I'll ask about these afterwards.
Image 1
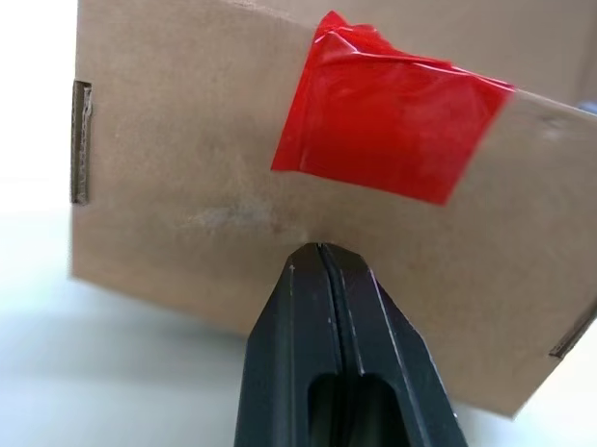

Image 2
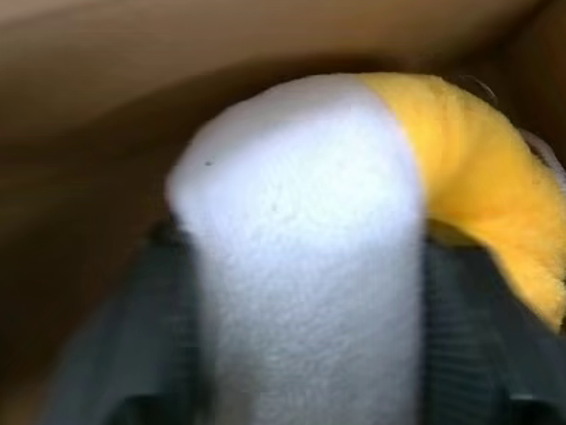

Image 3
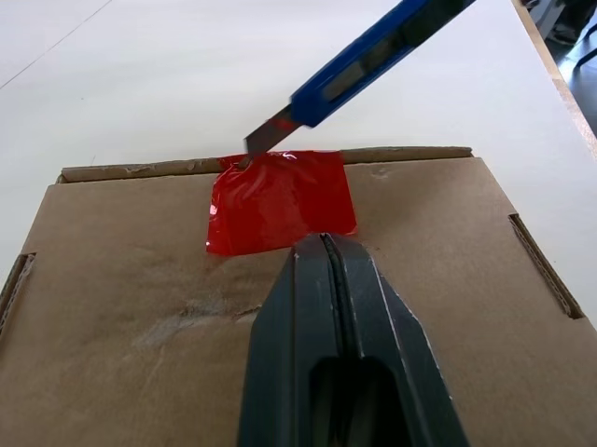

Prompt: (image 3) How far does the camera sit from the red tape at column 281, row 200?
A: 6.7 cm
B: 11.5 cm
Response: B

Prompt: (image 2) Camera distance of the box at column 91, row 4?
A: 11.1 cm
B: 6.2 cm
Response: B

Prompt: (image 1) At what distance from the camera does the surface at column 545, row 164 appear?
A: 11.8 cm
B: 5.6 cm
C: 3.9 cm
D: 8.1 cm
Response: D

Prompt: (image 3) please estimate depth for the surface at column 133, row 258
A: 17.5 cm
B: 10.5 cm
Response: B

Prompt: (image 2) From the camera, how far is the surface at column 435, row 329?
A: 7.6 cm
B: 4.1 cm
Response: A

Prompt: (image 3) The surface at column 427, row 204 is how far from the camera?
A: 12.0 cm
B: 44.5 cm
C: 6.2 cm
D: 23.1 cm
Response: A

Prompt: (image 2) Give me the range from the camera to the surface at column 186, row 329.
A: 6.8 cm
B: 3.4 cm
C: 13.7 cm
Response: A

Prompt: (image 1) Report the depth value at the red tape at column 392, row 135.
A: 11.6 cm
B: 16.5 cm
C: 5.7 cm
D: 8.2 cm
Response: D

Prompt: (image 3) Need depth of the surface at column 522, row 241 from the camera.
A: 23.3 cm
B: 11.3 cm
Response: B

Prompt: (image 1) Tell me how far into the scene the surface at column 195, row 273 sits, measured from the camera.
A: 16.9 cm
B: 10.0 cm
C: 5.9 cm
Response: B

